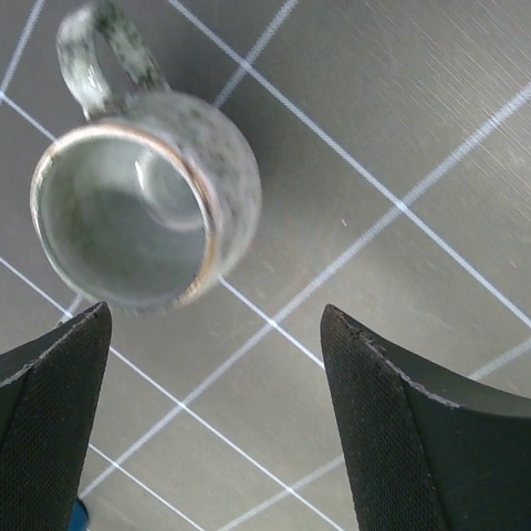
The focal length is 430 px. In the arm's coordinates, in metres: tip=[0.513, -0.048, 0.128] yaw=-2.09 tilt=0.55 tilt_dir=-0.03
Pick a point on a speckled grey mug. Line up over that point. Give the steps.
Speckled grey mug: pixel (146, 194)
Where the gripper would land: (272, 225)
Offset right in the picture ≈ -0.076 m
Offset up in the picture ≈ 0.013 m
Picture right, in the arm's axes = (cos(yaw), sin(yaw)) = (cos(-2.09), sin(-2.09)) = (-0.496, -0.868)
Picture up, in the arm's axes = (-sin(yaw), cos(yaw)) = (0.868, -0.496)
Move = offset right × picture right + offset up × picture up = -0.076 × (-0.496, -0.868) + 0.013 × (0.868, -0.496) = (0.049, 0.060) m
New position = tip + move = (0.513, -0.048) + (0.049, 0.060) = (0.562, 0.012) m
Distance to move = √(0.049² + 0.060²) = 0.077 m
Already lined up (within 0.02 m)? 0.077 ≥ 0.02, so no
